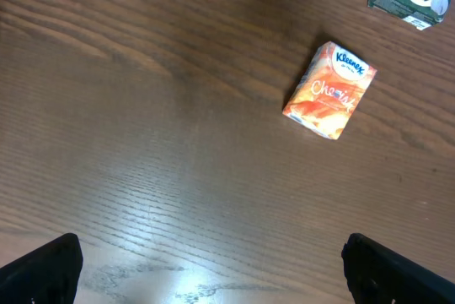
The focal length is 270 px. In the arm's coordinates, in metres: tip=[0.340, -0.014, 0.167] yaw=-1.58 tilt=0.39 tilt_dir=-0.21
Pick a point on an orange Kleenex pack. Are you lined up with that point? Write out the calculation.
Orange Kleenex pack: pixel (338, 77)
Spot straight below the gripper: (193, 174)
Gap right in the picture ≈ 0.126 m
Gap up in the picture ≈ 0.091 m
Picture right, in the arm's axes = (cos(yaw), sin(yaw)) = (cos(-1.58), sin(-1.58)) = (-0.009, -1.000)
Picture up, in the arm's axes = (-sin(yaw), cos(yaw)) = (1.000, -0.009)
Move = gap right · picture right + gap up · picture up = 0.126 · (-0.009, -1.000) + 0.091 · (1.000, -0.009) = (0.090, -0.127) m
New position = tip + move = (0.340, -0.014) + (0.090, -0.127) = (0.430, -0.141) m
Distance to move = √(0.090² + (-0.127)²) = 0.156 m
Lined up (within 0.02 m)? 0.156 ≥ 0.02, so no
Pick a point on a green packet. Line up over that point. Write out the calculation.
Green packet: pixel (422, 13)
Spot straight below the gripper: (193, 174)
Gap right in the picture ≈ 0.208 m
Gap up in the picture ≈ 0.153 m
Picture right, in the arm's axes = (cos(yaw), sin(yaw)) = (cos(-1.58), sin(-1.58)) = (-0.009, -1.000)
Picture up, in the arm's axes = (-sin(yaw), cos(yaw)) = (1.000, -0.009)
Move = gap right · picture right + gap up · picture up = 0.208 · (-0.009, -1.000) + 0.153 · (1.000, -0.009) = (0.151, -0.209) m
New position = tip + move = (0.340, -0.014) + (0.151, -0.209) = (0.491, -0.223) m
Distance to move = √(0.151² + (-0.209)²) = 0.258 m
Lined up before the move (within 0.02 m)? 0.258 ≥ 0.02, so no
